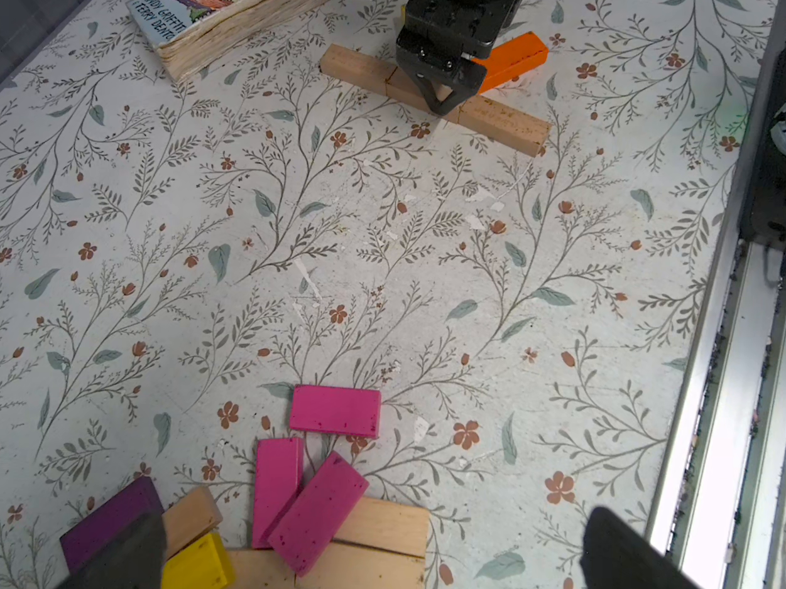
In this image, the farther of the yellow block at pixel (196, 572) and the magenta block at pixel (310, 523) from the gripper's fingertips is the yellow block.
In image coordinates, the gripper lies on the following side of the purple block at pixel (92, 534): right.
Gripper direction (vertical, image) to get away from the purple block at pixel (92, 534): up.
